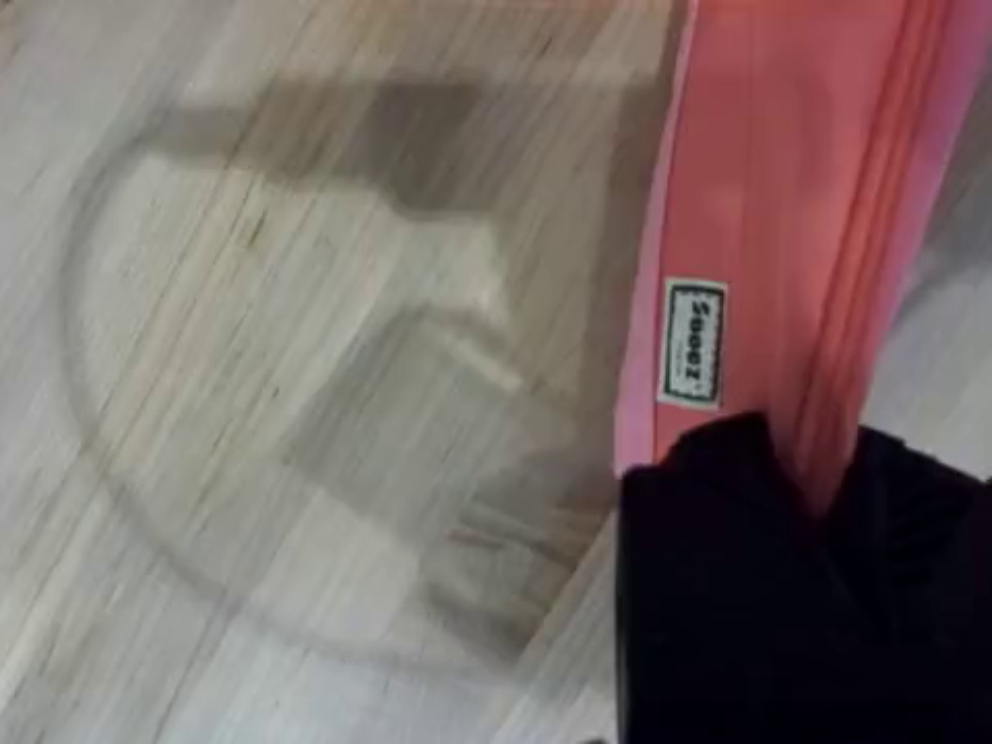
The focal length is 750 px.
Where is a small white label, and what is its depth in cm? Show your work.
Location: (695, 296)
Edge pixels: (688, 405), (696, 279)
Size in the image = √((696 − 688)² + (405 − 279)²) = 126 px
Actual size ≈ 3.3 cm
Distance from the camera = focal length × actual size / size in the image = 750 × 3.3 / 126 = 19.6 cm
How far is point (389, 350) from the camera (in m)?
0.243
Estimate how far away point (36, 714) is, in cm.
24.3
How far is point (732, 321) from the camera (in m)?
0.189
